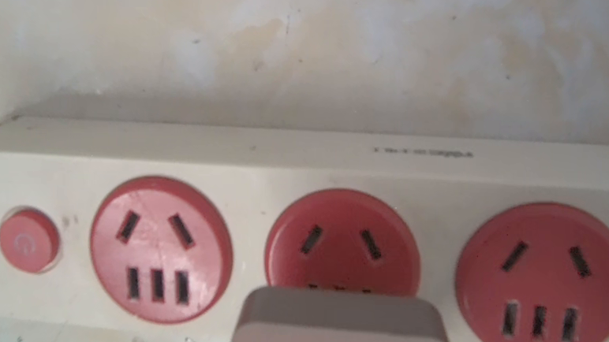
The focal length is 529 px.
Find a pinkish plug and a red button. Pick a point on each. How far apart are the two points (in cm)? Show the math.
Pinkish plug: at (330, 328), depth ≈ 8.8 cm
Red button: at (28, 240), depth ≈ 13.9 cm
Gap in the image plane ≈ 7.5 cm
Depth gap = 13.9 - 8.8 = 5.1 cm
Distance = √(gap in the image plane² + depth gap²) = √(7.5² + 5.1²) = 9.1 cm
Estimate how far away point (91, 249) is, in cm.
13.6
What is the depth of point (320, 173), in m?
0.12
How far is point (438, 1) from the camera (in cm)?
13.9
